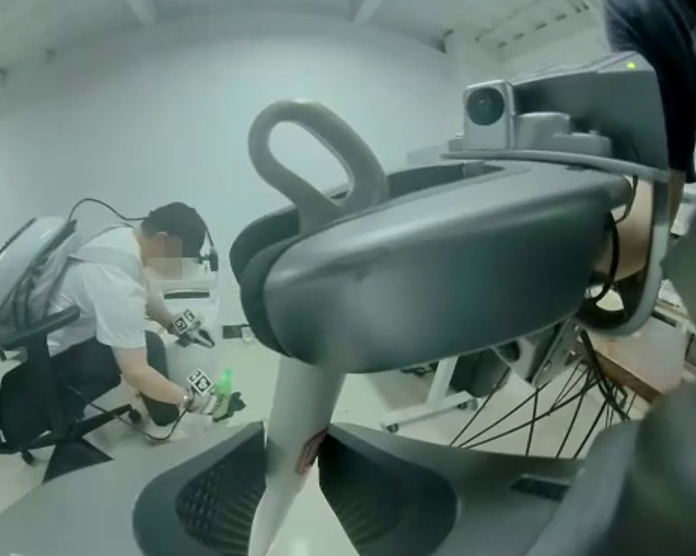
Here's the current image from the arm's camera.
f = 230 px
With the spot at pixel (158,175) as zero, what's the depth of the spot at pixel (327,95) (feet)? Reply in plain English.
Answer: Seen from the camera, the spot at pixel (327,95) lies further off than the spot at pixel (158,175) by about 1.0 feet.
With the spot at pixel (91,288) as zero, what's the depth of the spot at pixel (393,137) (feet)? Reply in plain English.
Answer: Seen from the camera, the spot at pixel (393,137) lies further off than the spot at pixel (91,288) by about 4.5 feet.
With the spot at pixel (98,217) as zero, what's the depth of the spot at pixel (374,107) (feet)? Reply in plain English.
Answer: Seen from the camera, the spot at pixel (374,107) lies further off than the spot at pixel (98,217) by about 2.0 feet.
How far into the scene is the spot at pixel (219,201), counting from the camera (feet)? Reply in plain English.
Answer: Looking through the camera, the spot at pixel (219,201) is about 4.6 feet away.
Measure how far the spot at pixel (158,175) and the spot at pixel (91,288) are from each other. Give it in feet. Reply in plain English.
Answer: From the spot at pixel (158,175) to the spot at pixel (91,288) it is 4.2 feet.
